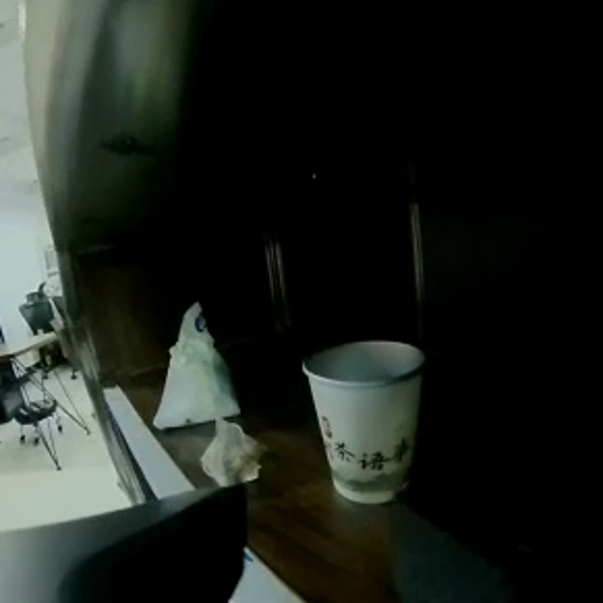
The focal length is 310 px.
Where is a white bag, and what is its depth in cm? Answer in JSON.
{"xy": [197, 394], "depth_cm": 28.5}
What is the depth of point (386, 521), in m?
0.155
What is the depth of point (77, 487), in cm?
114.0
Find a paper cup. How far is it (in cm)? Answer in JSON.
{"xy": [363, 384], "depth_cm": 14.1}
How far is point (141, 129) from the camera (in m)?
0.154
